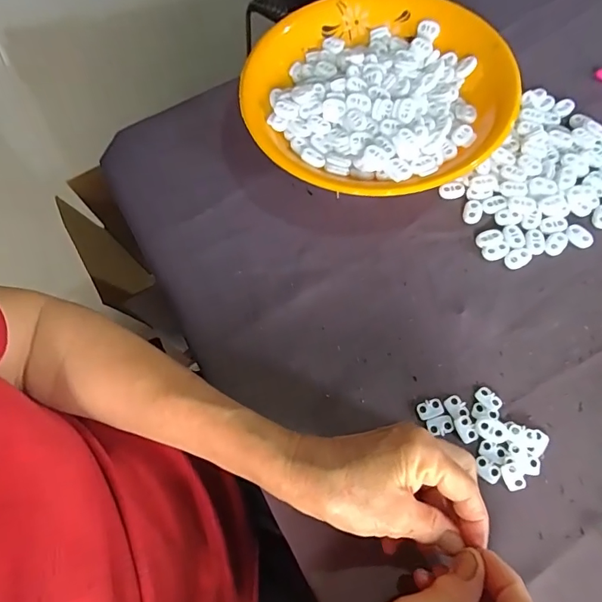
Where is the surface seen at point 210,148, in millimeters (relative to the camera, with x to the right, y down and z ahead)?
(-83, -141, 428)

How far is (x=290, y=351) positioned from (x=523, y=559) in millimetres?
209

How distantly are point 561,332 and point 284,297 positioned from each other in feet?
0.716

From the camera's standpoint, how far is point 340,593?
0.276m

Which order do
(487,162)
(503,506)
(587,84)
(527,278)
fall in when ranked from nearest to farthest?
(503,506) < (527,278) < (487,162) < (587,84)

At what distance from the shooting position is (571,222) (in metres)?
0.366

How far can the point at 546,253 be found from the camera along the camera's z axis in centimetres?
35.8

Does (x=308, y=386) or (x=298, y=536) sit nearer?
(x=298, y=536)

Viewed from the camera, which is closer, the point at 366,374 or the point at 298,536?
the point at 298,536

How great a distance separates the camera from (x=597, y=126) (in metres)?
0.396

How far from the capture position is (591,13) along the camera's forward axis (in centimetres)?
47.7

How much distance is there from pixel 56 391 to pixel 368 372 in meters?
0.210

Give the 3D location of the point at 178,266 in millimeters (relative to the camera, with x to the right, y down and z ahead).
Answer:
(-101, -28, 383)

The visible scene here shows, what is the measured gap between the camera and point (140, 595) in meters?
0.266

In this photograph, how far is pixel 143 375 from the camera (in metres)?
0.283

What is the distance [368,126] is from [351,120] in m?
0.016

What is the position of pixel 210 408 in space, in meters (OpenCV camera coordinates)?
(-0.054, 0.065, 0.270)

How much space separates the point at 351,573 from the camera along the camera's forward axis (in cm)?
28.1

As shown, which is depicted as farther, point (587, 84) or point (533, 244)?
point (587, 84)

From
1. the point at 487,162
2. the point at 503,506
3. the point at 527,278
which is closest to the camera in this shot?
the point at 503,506

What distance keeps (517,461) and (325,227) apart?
23.6 centimetres

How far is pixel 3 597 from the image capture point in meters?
0.207

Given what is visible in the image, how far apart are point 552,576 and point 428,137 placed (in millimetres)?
334
